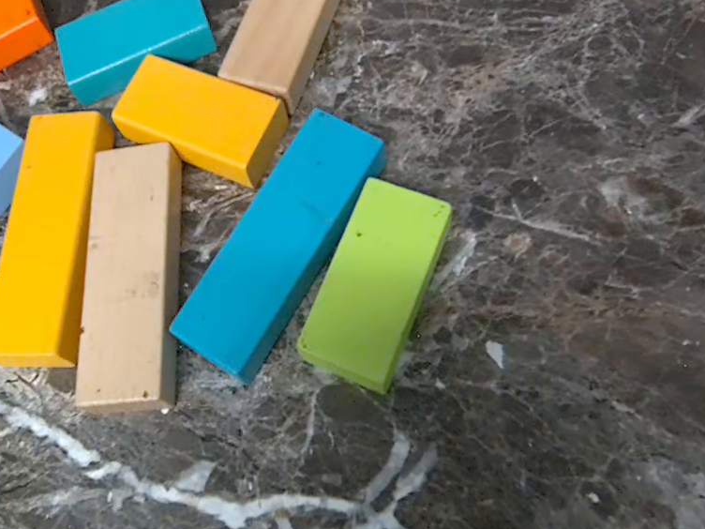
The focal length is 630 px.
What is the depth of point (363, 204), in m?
0.210
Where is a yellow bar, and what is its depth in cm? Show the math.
Location: (32, 318)
Opposite edges: (27, 366), (68, 114)
Size in pixels = sqrt((68 - 27)^2 + (366 - 114)^2) = 255 px
Actual size: about 9.2 cm
Distance = focal length * actual size / size in pixels = 630 * 9.2 / 255 = 22.7 cm
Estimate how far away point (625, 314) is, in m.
0.199
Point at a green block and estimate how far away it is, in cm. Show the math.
Location: (369, 298)
Opposite edges: (338, 375), (416, 192)
Size in pixels = sqrt((416 - 338)^2 + (375 - 192)^2) = 199 px
Actual size: about 6.2 cm
Distance = focal length * actual size / size in pixels = 630 * 6.2 / 199 = 19.6 cm
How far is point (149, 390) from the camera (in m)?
0.202
